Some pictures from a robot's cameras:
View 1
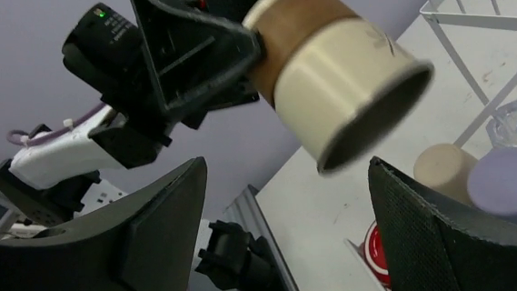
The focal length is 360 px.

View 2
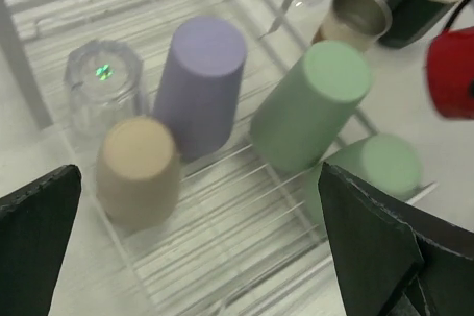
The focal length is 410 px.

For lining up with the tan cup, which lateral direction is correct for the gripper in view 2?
Left

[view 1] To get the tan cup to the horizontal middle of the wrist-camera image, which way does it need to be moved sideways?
Left

